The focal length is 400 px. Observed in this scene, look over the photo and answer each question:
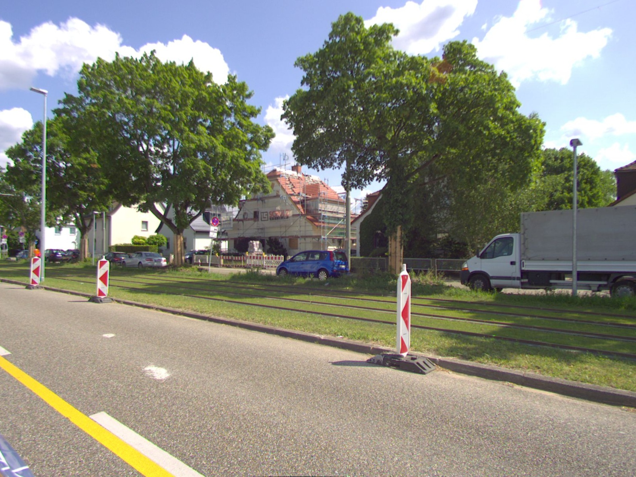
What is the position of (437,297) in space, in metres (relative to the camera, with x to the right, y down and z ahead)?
(3.80, 1.84, 12.88)

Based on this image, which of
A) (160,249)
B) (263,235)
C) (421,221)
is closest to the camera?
(421,221)

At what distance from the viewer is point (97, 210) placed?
115ft

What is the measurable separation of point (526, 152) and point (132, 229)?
59.7 metres

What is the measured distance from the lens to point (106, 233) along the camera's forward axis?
2354 inches

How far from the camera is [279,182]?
133 feet

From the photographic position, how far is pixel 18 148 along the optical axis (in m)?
34.1

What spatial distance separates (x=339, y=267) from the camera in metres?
18.6

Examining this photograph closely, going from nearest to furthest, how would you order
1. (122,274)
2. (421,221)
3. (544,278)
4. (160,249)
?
(544,278), (421,221), (122,274), (160,249)

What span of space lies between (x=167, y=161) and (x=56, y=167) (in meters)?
11.8

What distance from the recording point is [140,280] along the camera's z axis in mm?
20656

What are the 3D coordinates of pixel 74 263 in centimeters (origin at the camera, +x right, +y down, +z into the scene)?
(-2375, 237, 3775)

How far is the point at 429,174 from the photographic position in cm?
2476

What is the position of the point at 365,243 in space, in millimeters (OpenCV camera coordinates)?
(3977, 376, 33333)

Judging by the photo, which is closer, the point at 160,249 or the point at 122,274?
the point at 122,274

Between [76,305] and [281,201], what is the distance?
29951 mm

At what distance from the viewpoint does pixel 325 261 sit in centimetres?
1891

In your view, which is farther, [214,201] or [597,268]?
[214,201]

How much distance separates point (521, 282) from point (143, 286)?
48.4 feet

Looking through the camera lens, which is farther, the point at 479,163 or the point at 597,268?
the point at 479,163

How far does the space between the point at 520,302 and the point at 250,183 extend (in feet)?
65.9

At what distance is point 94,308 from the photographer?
10.6 m

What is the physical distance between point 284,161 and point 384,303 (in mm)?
29443
